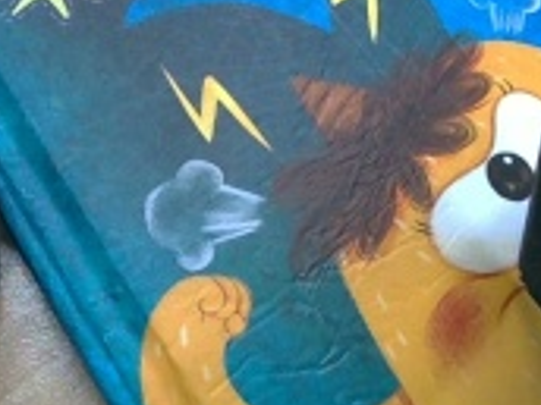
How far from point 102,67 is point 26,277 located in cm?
3.2

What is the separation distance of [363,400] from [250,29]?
56 millimetres

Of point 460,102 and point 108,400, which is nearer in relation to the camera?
point 108,400

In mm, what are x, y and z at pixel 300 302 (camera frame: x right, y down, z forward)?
(4, 13, 91)

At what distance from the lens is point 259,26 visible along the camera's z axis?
0.105 m

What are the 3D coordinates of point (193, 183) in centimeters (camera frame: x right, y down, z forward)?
(-1.1, -0.3, 9.4)

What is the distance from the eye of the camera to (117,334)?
86 mm

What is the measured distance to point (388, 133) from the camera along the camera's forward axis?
10.3 cm

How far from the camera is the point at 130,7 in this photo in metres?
0.101

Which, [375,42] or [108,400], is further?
[375,42]

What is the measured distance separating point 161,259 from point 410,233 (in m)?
0.035

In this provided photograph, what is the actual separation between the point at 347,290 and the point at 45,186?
0.043m

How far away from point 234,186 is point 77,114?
24mm

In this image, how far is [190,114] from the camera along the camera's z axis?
0.097 m

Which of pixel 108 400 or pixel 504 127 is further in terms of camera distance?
pixel 504 127

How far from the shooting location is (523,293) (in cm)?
9.8

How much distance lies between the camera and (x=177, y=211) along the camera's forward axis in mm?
92

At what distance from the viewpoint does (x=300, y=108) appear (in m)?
0.101

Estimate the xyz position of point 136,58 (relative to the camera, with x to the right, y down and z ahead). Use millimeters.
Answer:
(-20, -21, 99)

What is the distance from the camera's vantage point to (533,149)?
0.107 m

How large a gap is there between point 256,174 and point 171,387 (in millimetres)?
31
